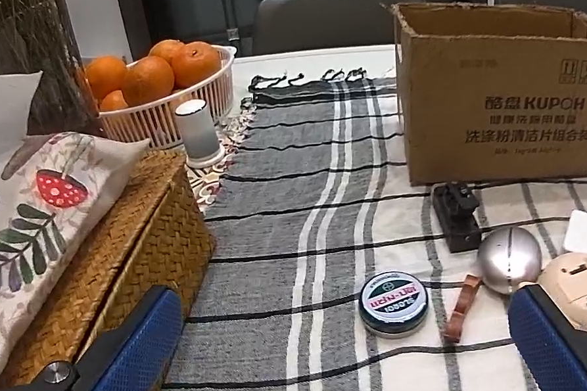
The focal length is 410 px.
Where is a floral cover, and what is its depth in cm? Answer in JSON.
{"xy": [26, 226], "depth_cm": 17.9}
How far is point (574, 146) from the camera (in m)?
0.355
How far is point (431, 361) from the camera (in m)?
0.241
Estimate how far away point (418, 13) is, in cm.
42.8
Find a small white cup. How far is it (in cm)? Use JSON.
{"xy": [195, 135], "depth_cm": 44.2}
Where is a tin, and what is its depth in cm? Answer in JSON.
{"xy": [394, 304], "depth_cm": 26.3}
